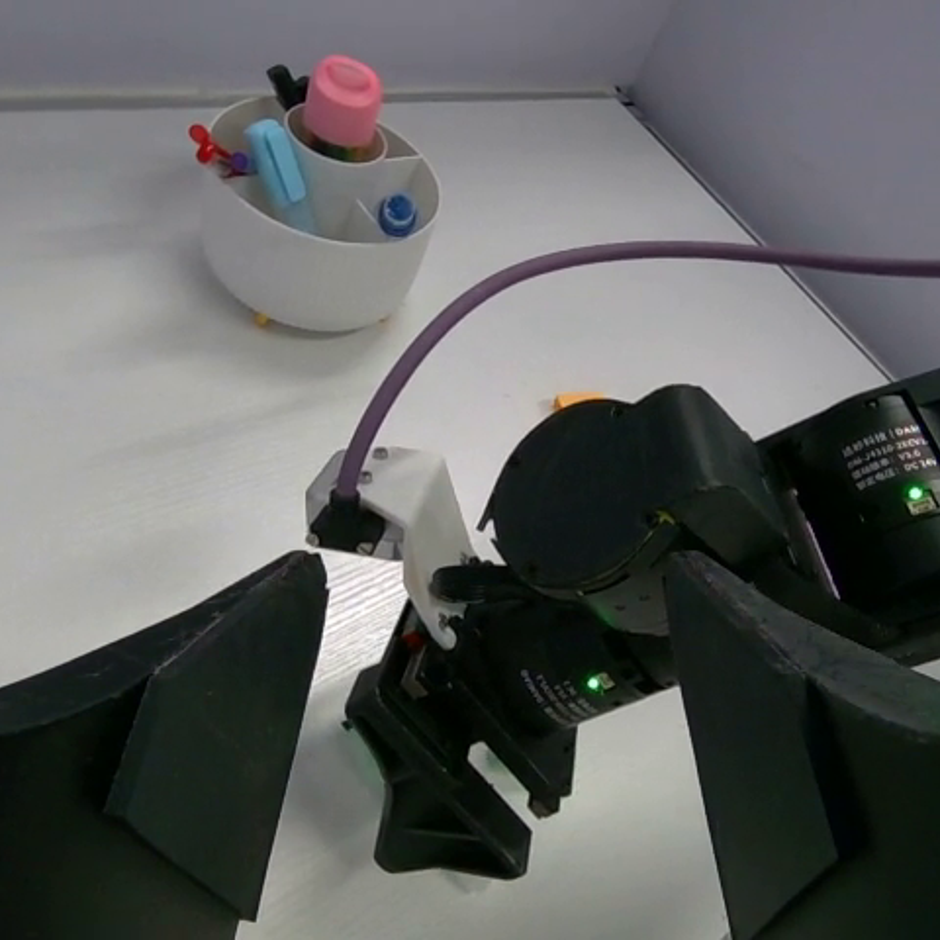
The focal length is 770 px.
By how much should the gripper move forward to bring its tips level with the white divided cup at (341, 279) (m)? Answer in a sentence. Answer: The along-axis distance from the fingertips to the white divided cup at (341, 279) works out to 0.317 m.
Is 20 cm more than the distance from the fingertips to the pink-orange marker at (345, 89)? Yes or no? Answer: no
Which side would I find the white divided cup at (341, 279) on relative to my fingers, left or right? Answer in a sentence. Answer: From the hand's current position, the white divided cup at (341, 279) is to the left.
